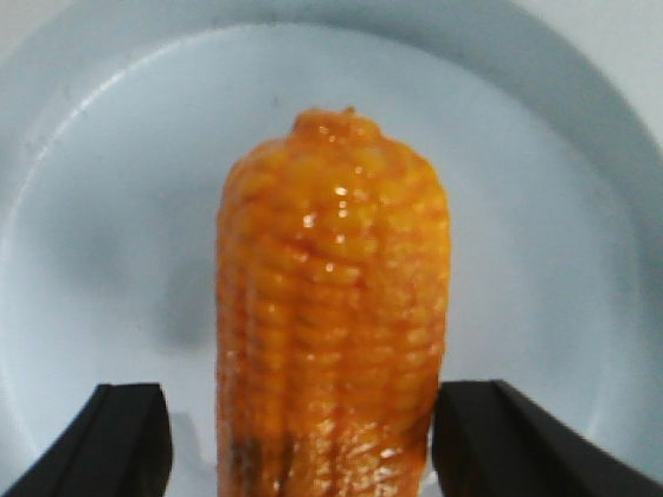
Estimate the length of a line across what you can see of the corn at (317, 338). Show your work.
Real size ≈ 4.1 cm
Opposite edges: (217, 338), (445, 338)
Apparent size = 445 - 217 = 228 px
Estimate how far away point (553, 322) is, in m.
0.14
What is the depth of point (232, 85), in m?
0.14
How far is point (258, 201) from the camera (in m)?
0.09
